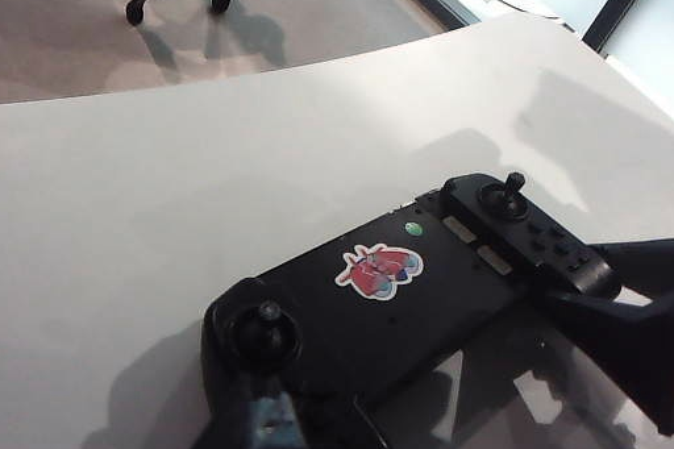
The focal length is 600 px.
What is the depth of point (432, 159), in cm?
43.8
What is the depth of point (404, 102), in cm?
47.7
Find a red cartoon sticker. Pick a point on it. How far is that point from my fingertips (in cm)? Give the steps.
Where the fingertips would meet: pixel (255, 400), depth: about 9.5 cm
Red cartoon sticker: pixel (379, 267), depth: about 32.1 cm
Ahead = object depth - fingertip depth = 32.1 - 9.5 = 22.6 cm
Right of the fingertips: about 4.5 cm
Down from the fingertips: about 2.0 cm
Distance = sqrt(ahead^2 + right^2 + down^2) = sqrt(22.6^2 + 4.5^2 + 2.0^2) = 23.1 cm
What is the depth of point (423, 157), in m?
0.44
